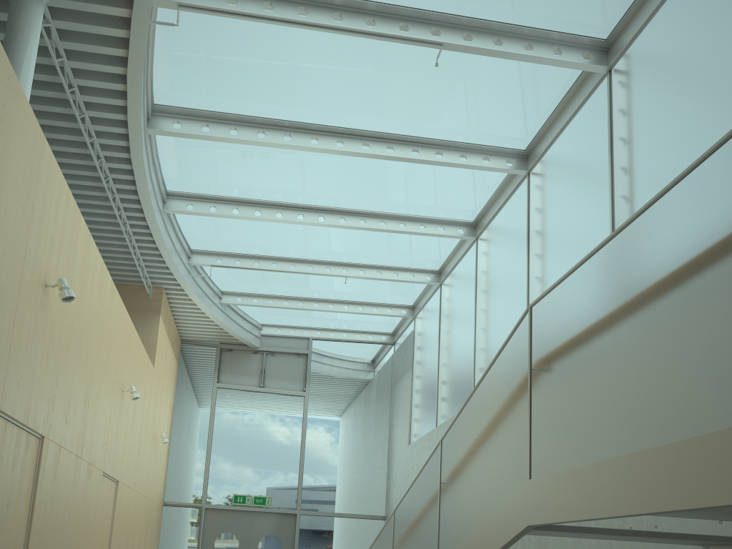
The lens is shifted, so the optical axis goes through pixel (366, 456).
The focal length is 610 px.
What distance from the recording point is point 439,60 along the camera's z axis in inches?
235

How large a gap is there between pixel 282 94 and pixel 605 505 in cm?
588

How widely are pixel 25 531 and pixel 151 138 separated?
4.73 m

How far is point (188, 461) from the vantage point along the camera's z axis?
41.9 ft

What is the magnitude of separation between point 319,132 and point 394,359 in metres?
7.08

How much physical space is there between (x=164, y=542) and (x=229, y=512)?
56.1 inches

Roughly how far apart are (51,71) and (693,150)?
5.48m

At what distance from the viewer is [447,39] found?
5510mm

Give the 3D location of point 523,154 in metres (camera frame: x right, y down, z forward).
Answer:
(1.93, -3.71, 7.45)

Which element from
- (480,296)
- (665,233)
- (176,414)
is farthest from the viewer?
(176,414)

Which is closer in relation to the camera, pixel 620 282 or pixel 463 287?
pixel 620 282

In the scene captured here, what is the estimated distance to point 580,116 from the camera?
6.33 m

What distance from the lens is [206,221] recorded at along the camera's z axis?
354 inches

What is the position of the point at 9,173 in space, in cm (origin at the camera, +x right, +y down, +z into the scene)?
(-229, -182, 390)

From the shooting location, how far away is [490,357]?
8.20m

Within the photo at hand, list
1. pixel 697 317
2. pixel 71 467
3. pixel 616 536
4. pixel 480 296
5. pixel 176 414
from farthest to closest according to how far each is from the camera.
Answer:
1. pixel 176 414
2. pixel 480 296
3. pixel 71 467
4. pixel 616 536
5. pixel 697 317

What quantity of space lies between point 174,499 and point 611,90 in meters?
10.3

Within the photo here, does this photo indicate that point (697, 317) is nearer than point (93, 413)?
Yes

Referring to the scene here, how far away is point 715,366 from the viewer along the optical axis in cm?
202

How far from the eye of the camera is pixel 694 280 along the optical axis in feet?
7.07

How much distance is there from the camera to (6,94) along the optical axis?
3.76 meters

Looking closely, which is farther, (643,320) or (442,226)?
(442,226)

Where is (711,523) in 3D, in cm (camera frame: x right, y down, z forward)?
(229, 45, 403)
